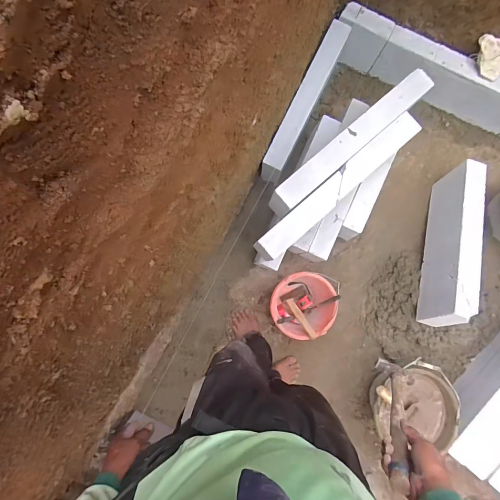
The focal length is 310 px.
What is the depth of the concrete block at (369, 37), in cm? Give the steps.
Edges: (373, 11), (347, 65)
Real size ≈ 24.0 cm
Size in the image = √((373 − 347)² + (65 − 11)²) = 60 px
Distance from the camera = focal length × real size / size in the image = 310 × 24.0 / 60 = 124.0 cm
